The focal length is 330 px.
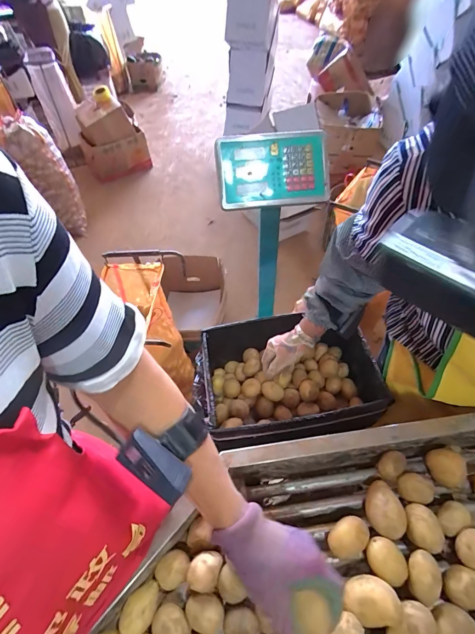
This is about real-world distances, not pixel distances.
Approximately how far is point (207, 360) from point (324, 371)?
31.0cm

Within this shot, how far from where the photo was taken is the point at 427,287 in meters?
0.17

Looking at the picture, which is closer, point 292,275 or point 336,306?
point 336,306

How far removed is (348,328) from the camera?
2.214 feet

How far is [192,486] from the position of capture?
0.34 m

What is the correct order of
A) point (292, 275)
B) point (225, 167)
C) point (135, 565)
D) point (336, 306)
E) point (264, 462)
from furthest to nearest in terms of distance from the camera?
point (292, 275), point (225, 167), point (336, 306), point (264, 462), point (135, 565)

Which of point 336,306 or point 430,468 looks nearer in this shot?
point 430,468

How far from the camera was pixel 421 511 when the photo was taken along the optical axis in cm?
44.2

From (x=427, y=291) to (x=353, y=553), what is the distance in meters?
0.41

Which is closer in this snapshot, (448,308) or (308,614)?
(448,308)

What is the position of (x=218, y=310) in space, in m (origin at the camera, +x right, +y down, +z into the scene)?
(-0.096, -0.031, 1.679)

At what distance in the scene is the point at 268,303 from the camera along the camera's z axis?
1.08m

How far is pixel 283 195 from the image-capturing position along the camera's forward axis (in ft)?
2.37

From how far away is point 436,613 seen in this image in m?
0.39

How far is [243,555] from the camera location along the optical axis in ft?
1.07

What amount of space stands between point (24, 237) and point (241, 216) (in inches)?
77.45

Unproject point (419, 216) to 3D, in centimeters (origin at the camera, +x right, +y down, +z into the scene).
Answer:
(10.1, -5.6, 18.5)

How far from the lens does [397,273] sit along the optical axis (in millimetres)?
174

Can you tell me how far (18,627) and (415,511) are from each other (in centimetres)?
44.6

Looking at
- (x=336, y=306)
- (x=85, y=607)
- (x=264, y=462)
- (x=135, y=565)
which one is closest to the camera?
(x=85, y=607)

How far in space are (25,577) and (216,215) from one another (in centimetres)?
211.3

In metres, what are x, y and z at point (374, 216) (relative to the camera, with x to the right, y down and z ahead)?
(0.184, -0.134, 0.446)

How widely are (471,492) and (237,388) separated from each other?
0.50 m
